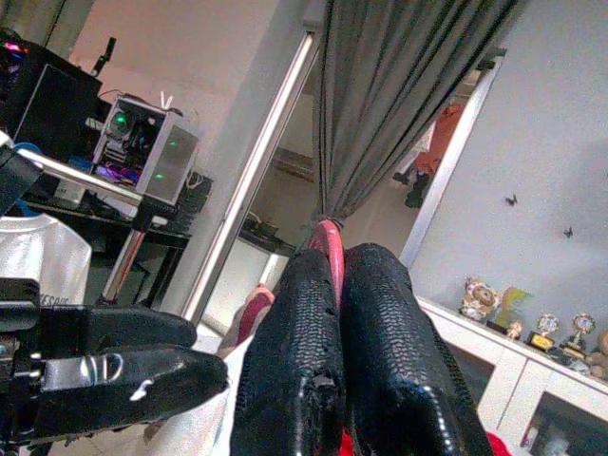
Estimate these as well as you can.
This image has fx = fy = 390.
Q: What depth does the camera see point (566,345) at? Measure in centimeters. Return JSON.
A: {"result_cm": 127.2}
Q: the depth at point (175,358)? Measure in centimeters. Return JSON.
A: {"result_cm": 13.4}
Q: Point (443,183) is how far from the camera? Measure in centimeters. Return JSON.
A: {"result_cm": 161.0}
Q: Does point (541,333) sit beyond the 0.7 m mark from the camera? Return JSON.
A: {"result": true}
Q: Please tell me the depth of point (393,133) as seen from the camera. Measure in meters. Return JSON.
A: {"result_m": 1.576}
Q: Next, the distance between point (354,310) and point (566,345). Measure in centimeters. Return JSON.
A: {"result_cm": 153.4}
